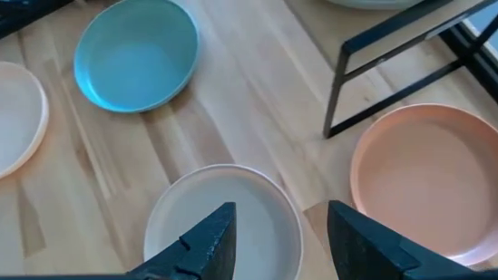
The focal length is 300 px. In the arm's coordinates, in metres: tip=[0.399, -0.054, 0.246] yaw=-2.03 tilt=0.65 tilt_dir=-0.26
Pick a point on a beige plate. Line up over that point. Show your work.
Beige plate: at (263, 237)
Where the gripper would land: (296, 236)
Error right in the image ≈ -0.040 m
Error up in the image ≈ -0.001 m
Image right, in the arm's axes = (cos(yaw), sin(yaw)) = (cos(-2.03), sin(-2.03)) = (-0.443, -0.896)
Image up, in the arm's axes = (-sin(yaw), cos(yaw)) = (0.896, -0.443)
Move = error right × image right + error up × image up = -0.040 × (-0.443, -0.896) + (-0.001) × (0.896, -0.443) = (0.017, 0.036) m
New position = tip + move = (0.399, -0.054) + (0.017, 0.036) = (0.416, -0.018) m
Length of the move = √(0.017² + 0.036²) = 0.040 m
Already lined up (within 0.02 m)? 0.040 ≥ 0.02, so no
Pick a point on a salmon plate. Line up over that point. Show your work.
Salmon plate: at (440, 181)
Where the gripper would land: (296, 236)
Error right in the image ≈ 0.172 m
Error up in the image ≈ 0.063 m
Image right, in the arm's axes = (cos(yaw), sin(yaw)) = (cos(-2.03), sin(-2.03)) = (-0.443, -0.896)
Image up, in the arm's axes = (-sin(yaw), cos(yaw)) = (0.896, -0.443)
Move = error right × image right + error up × image up = 0.172 × (-0.443, -0.896) + 0.063 × (0.896, -0.443) = (-0.020, -0.182) m
New position = tip + move = (0.399, -0.054) + (-0.020, -0.182) = (0.379, -0.236) m
Length of the move = √((-0.020)² + (-0.182)²) = 0.183 m
Already lined up (within 0.02 m)? 0.183 ≥ 0.02, so no
